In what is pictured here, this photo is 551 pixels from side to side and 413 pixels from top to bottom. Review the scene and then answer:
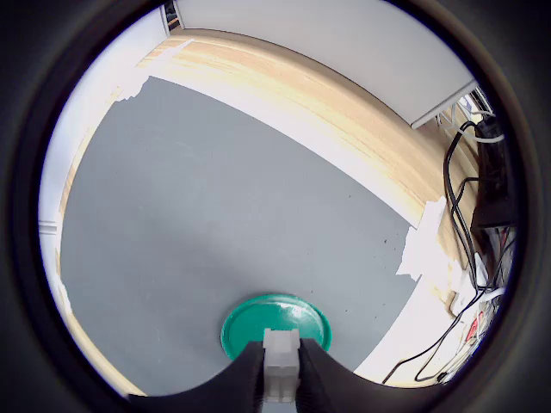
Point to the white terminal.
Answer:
[281, 365]

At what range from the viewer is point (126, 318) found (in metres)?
0.163

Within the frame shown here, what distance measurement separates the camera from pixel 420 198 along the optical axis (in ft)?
0.613

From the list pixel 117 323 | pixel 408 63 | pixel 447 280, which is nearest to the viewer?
pixel 408 63

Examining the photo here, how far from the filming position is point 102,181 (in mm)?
174

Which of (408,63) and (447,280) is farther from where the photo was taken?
(447,280)

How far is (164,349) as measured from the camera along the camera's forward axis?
0.162 meters

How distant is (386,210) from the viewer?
0.183m

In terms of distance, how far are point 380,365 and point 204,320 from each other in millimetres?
181

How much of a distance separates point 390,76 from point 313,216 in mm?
144

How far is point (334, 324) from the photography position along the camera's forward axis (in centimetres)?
17.2

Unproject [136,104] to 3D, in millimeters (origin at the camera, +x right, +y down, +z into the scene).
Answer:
(-154, -118, 183)

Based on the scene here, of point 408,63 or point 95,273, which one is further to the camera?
point 95,273

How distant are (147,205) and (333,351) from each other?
0.201 metres

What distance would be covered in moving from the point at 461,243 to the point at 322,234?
17.9cm

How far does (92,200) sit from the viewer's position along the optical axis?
0.562 feet

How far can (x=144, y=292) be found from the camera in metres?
0.167

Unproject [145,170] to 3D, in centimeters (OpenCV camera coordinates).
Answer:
(-11.5, -3.7, 17.7)
